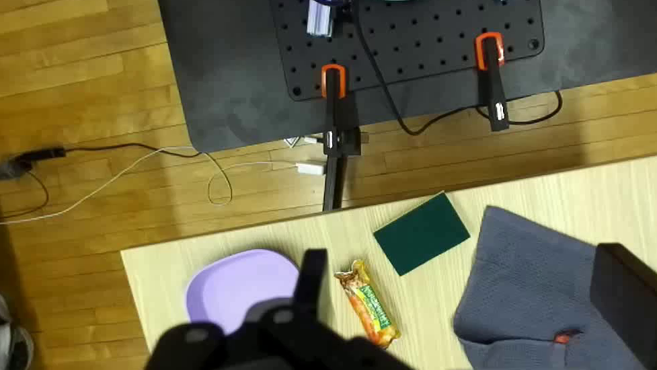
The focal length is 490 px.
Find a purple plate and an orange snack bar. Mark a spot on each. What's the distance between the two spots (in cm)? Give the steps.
Purple plate: at (241, 286), depth ≈ 71.0 cm
Orange snack bar: at (368, 305), depth ≈ 66.2 cm
Offset in the image plane ≈ 18.5 cm
Depth offset = 71.0 - 66.2 = 4.8 cm
Straight-line distance = √(offset in the image plane² + depth offset²) = √(18.5² + 4.8²) = 19.1 cm
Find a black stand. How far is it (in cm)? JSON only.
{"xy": [223, 75], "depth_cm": 62.5}
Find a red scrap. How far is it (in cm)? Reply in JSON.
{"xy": [563, 337], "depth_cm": 65.3}
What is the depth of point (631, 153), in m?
1.269
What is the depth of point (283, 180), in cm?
141.9
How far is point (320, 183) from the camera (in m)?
1.406
